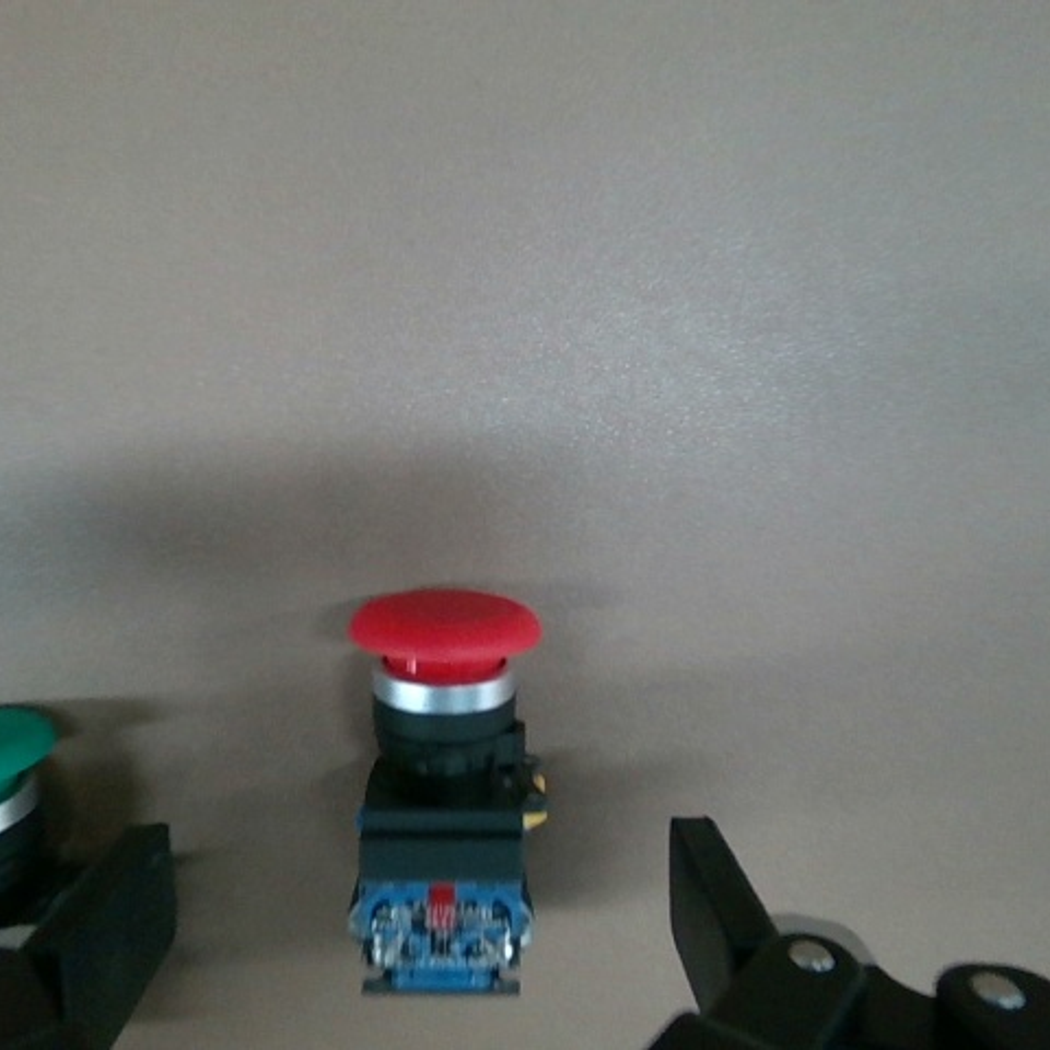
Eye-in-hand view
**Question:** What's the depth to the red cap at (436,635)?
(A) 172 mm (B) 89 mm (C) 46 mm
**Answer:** A

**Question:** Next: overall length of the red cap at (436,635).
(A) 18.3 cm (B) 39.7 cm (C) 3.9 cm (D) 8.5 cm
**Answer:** C

